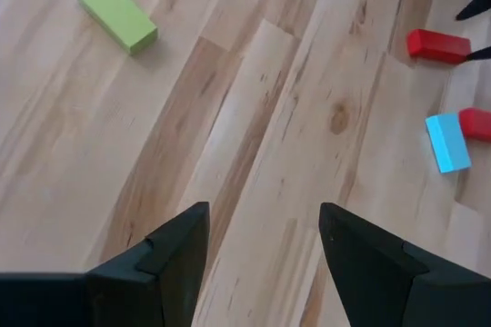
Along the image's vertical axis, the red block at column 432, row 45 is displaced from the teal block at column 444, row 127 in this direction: up.
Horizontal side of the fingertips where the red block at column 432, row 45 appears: right
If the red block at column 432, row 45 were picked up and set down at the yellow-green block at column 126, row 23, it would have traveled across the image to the left.
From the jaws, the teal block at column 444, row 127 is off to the right as seen in the photo.
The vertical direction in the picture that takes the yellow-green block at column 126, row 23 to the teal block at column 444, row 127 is down.
